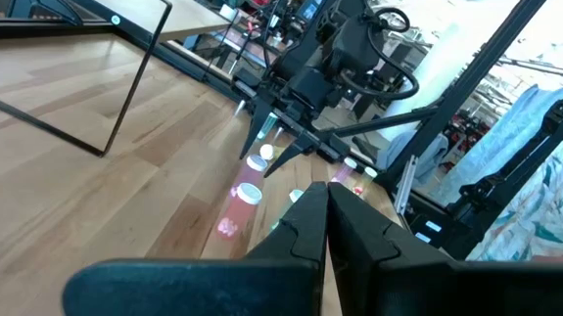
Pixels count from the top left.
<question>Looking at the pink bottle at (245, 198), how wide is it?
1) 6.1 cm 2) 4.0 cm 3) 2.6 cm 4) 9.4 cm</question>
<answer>3</answer>
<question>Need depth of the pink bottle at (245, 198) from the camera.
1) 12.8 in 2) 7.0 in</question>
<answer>1</answer>
